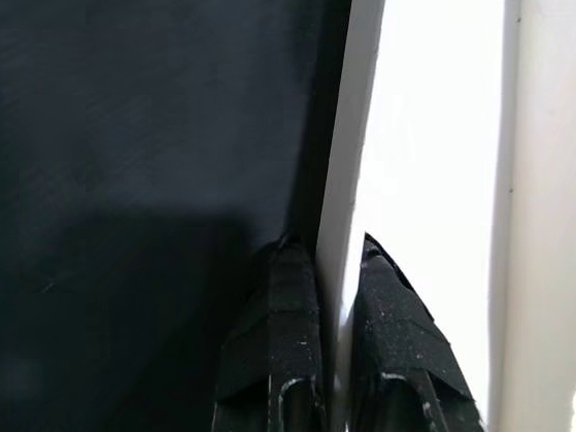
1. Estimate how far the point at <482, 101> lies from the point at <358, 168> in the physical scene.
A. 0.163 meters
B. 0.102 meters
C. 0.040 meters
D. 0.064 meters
B. 0.102 meters
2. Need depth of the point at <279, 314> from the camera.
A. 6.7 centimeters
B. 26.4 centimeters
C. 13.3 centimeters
A. 6.7 centimeters
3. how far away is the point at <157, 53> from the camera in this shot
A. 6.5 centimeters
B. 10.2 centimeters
B. 10.2 centimeters
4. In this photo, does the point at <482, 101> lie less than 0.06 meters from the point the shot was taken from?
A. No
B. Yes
A. No
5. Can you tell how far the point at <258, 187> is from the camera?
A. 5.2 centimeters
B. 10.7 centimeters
B. 10.7 centimeters
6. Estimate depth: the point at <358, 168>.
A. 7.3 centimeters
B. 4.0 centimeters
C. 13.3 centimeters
A. 7.3 centimeters
